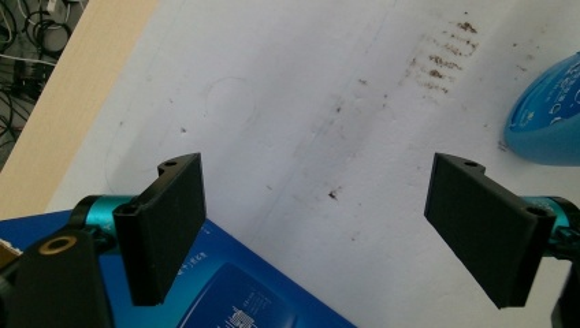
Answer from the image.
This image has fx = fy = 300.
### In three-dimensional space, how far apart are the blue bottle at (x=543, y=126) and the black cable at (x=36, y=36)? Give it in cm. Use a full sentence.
The blue bottle at (x=543, y=126) and the black cable at (x=36, y=36) are 147.9cm apart.

